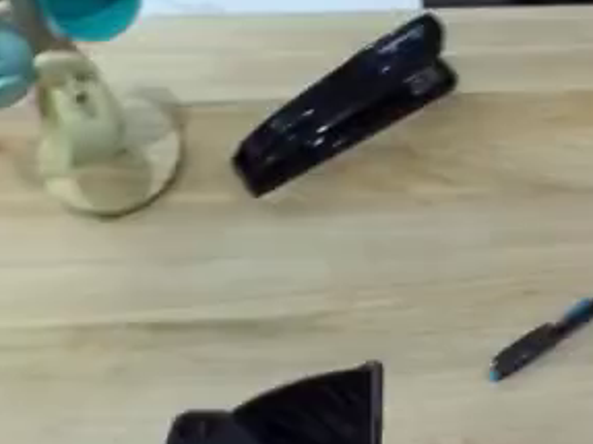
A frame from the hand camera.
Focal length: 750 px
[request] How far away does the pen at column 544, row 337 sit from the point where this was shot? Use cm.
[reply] ~49.9 cm.
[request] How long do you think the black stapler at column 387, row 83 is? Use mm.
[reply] ~166 mm.
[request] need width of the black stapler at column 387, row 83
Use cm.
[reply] ~5.3 cm.
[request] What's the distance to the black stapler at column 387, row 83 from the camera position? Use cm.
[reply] ~53.7 cm.
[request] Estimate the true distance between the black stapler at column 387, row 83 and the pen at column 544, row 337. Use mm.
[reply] ~212 mm.
